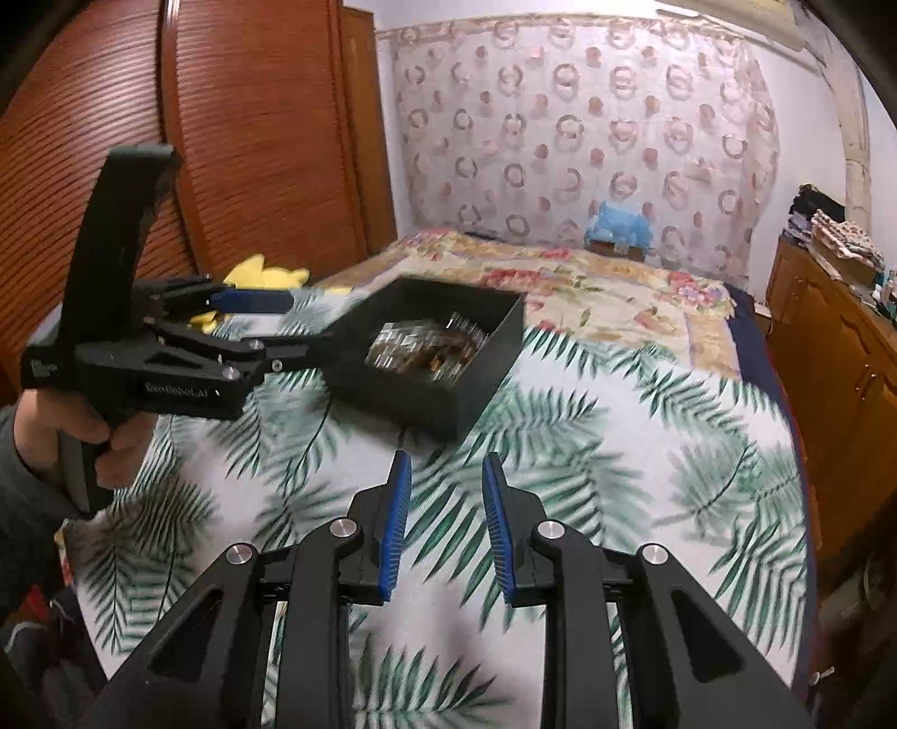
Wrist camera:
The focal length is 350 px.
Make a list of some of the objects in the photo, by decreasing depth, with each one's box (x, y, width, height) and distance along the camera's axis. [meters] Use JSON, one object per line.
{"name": "blue plastic bag", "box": [585, 202, 68, 47], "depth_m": 1.639}
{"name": "floral blanket", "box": [320, 231, 419, 146], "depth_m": 1.013}
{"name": "floral blanket", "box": [66, 327, 741, 402], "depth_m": 0.213}

